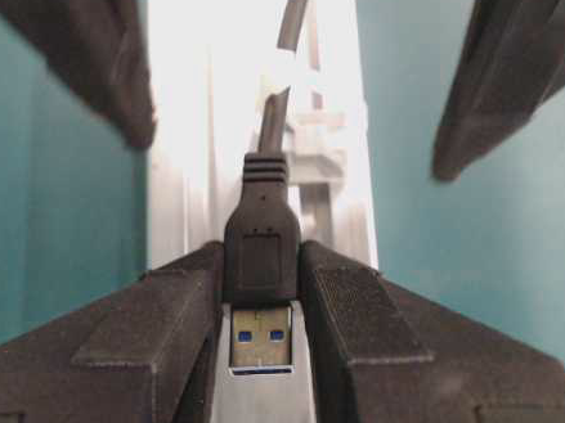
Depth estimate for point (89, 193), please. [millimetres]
244 mm
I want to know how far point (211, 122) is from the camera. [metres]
0.235 m
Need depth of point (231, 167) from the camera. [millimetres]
230 mm
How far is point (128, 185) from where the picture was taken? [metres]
0.244 m
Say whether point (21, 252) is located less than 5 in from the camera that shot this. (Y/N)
N
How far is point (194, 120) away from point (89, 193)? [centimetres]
4.1 cm
